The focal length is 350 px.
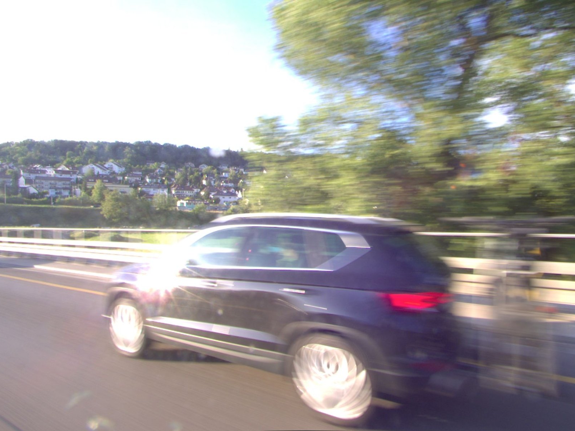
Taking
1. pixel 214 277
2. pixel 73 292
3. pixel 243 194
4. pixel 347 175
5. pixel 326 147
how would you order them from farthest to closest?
1. pixel 326 147
2. pixel 243 194
3. pixel 347 175
4. pixel 73 292
5. pixel 214 277

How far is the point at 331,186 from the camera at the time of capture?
17.6 metres

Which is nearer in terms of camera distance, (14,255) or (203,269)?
(203,269)

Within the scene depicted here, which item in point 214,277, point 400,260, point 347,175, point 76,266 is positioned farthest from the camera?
point 347,175

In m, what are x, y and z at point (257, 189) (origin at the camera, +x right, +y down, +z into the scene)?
(-1.68, -1.37, 19.88)

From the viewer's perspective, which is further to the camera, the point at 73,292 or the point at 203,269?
the point at 73,292

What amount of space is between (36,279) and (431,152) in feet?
51.5

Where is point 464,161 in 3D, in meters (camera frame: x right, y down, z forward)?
(9.66, -2.83, 18.88)

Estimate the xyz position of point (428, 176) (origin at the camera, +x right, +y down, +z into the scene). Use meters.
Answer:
(7.76, -2.05, 19.01)

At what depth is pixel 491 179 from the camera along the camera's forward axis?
15.5m

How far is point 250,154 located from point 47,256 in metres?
9.81

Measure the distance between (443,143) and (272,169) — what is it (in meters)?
10.0

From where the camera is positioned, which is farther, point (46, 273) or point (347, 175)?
point (347, 175)

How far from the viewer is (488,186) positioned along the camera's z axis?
16.1 metres

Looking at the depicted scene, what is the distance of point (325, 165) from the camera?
17.3 meters

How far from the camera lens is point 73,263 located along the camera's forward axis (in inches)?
514

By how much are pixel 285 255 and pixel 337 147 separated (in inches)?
765

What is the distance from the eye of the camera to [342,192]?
16.5 m

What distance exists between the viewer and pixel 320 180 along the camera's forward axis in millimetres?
17894

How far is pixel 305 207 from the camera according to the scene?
62.8ft

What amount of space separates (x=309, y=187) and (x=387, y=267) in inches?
655

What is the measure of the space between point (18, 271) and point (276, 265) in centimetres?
1205

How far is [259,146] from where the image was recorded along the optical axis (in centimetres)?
1794
